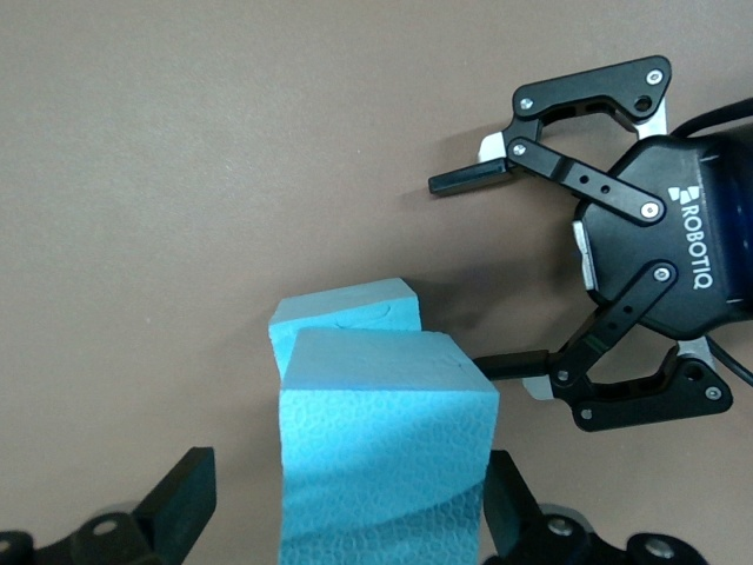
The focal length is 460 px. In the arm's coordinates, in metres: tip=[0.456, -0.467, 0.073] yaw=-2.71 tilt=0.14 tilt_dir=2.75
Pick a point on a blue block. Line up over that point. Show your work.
Blue block: pixel (388, 412)
Going straight down, the gripper lands at: (351, 460)
Error right in the image ≈ 0.010 m
Error up in the image ≈ 0.035 m
Image right, in the arm's axes = (cos(yaw), sin(yaw)) = (cos(-2.71), sin(-2.71)) = (-0.908, -0.418)
Image up, in the arm's axes = (-sin(yaw), cos(yaw)) = (0.418, -0.908)
Move = error right × image right + error up × image up = 0.010 × (-0.908, -0.418) + 0.035 × (0.418, -0.908) = (0.006, -0.036) m
Goal = tip + move = (0.456, -0.467) + (0.006, -0.036) = (0.462, -0.503) m
Length of the move = √(0.006² + (-0.036)²) = 0.036 m
Lined up already (within 0.02 m)? 0.036 ≥ 0.02, so no
